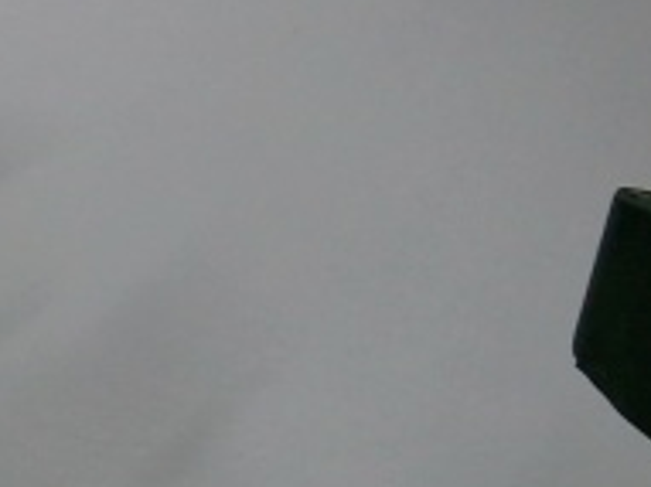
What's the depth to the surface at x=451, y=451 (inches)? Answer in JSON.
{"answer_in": 8.5}
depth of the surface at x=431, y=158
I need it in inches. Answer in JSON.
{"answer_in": 11.3}
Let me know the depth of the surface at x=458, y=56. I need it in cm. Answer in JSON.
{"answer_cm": 32.8}
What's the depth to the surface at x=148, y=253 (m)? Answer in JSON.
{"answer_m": 0.227}
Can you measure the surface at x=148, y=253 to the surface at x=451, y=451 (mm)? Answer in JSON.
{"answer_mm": 106}
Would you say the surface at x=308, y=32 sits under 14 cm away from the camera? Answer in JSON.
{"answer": false}
